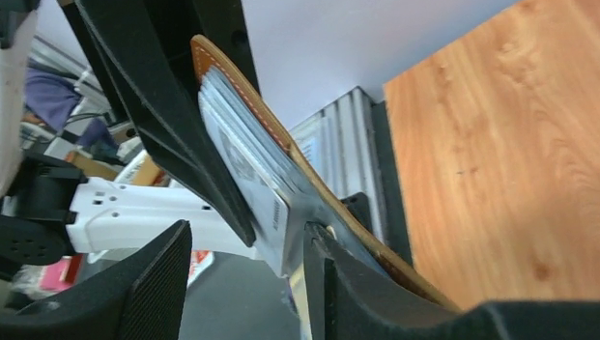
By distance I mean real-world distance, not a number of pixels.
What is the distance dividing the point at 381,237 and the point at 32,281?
3.424 m

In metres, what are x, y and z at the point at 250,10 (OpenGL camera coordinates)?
(-0.070, 0.225, -0.584)

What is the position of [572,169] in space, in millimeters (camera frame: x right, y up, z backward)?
(248, 0, -400)

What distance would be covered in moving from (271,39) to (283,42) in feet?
0.061

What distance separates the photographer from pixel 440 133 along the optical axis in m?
0.525

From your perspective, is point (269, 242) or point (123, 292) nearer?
point (123, 292)

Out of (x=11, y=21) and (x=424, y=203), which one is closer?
(x=11, y=21)

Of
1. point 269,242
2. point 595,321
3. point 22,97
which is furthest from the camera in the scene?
point 22,97

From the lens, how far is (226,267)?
2.271ft

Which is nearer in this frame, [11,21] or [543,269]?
[11,21]

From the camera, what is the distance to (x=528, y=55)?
0.494 meters

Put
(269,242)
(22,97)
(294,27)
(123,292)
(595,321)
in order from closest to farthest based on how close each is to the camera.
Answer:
(595,321) < (123,292) < (269,242) < (22,97) < (294,27)

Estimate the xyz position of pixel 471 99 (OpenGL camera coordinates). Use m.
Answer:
(0.206, 0.086, -0.521)

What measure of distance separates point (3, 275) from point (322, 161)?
12.707ft

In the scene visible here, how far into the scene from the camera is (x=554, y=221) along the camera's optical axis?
1.270ft

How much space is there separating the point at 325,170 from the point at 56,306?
1.892 feet

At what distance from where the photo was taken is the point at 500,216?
0.422 m

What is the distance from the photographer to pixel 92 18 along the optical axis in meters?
0.139

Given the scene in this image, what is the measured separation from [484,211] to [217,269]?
1.458 feet

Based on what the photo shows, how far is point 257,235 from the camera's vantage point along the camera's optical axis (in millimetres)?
183

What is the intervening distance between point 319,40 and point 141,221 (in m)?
0.385

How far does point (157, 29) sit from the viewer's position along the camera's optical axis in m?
0.160

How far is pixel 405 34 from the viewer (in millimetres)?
616
